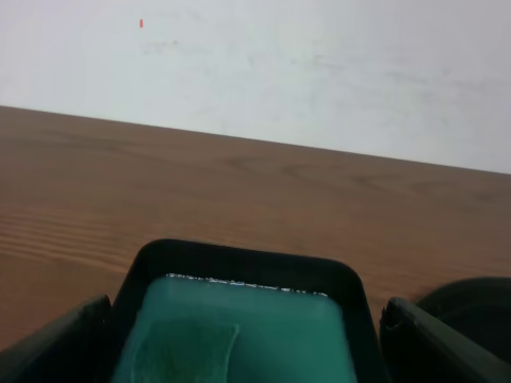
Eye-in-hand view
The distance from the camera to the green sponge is 9.7 inches.
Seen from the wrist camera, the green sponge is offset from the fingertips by 1.8 inches to the left.
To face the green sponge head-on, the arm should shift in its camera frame down.
